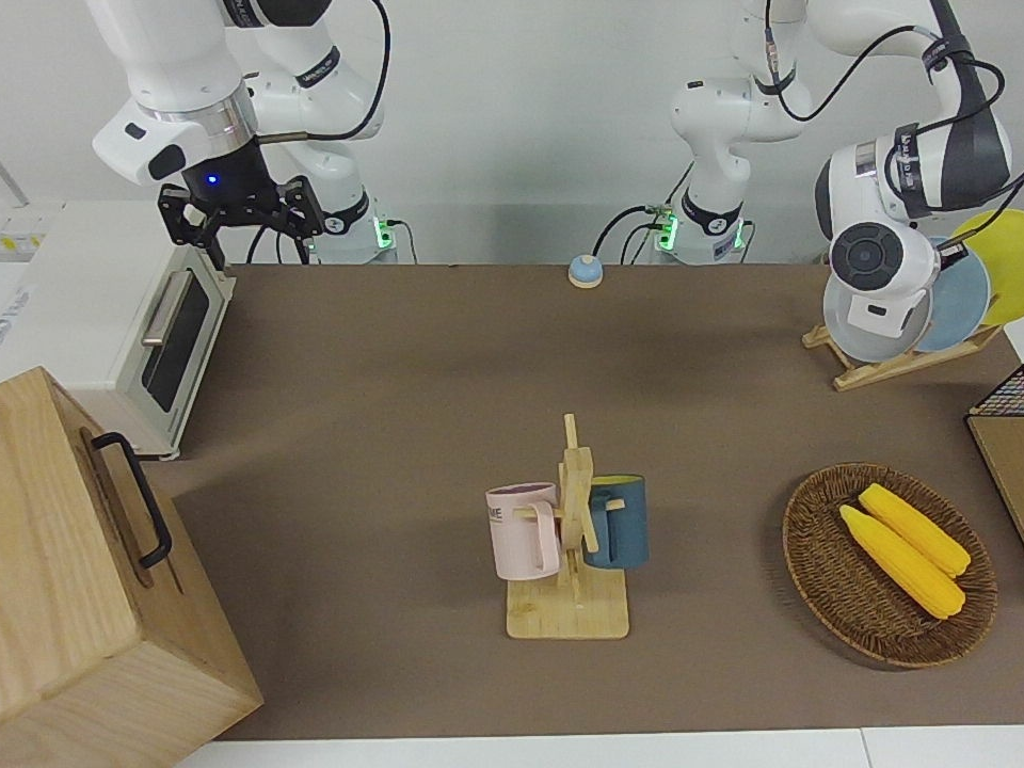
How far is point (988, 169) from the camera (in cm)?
64.6
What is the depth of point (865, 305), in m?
0.82
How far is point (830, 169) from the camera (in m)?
0.73
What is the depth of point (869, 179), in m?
0.70
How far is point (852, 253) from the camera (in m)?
0.69
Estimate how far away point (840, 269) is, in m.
0.71
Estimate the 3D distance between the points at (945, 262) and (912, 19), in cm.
33.1
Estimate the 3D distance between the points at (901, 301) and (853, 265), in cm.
14.8
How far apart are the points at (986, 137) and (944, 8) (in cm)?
16.4
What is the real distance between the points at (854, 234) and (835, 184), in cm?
7.6
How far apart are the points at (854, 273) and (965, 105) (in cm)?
19.4
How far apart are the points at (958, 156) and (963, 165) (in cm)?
1.1
